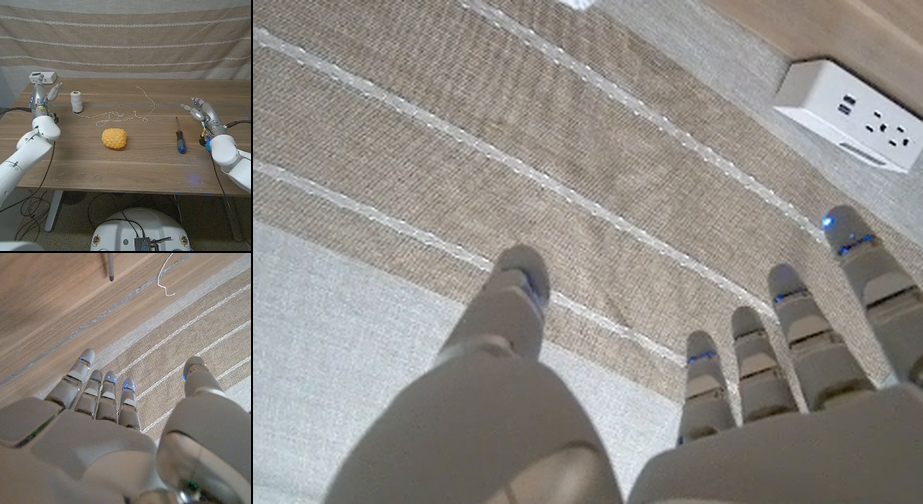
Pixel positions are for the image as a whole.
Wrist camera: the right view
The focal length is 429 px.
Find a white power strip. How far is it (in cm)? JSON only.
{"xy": [852, 115], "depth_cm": 40.2}
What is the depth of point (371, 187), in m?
0.43
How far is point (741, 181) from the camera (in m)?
0.47
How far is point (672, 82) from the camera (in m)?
0.43
